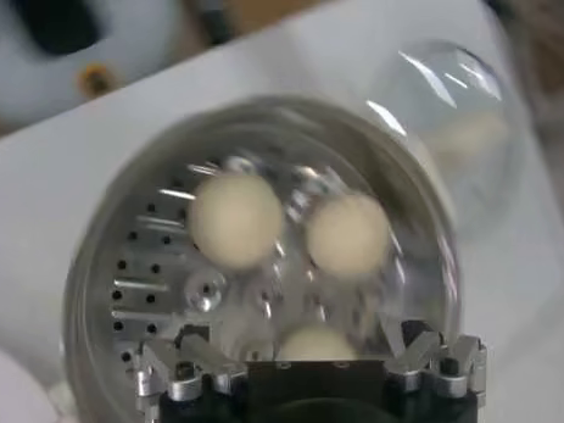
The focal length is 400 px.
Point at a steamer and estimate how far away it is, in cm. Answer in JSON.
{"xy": [91, 263], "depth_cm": 28.0}
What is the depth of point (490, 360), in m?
0.642
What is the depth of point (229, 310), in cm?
32.8
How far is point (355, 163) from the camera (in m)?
0.350
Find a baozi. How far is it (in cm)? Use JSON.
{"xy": [236, 217], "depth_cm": 29.2}
